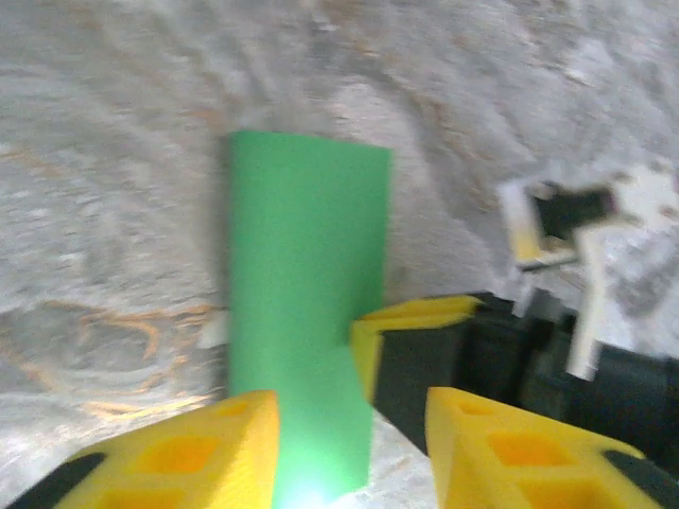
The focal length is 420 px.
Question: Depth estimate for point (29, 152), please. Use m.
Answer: 0.138 m

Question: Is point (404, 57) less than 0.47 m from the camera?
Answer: Yep

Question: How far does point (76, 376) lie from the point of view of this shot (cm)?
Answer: 15.8 cm

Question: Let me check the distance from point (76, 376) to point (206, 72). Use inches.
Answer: 5.0 in

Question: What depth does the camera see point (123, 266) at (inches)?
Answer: 6.3 in

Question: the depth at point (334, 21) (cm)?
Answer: 18.3 cm

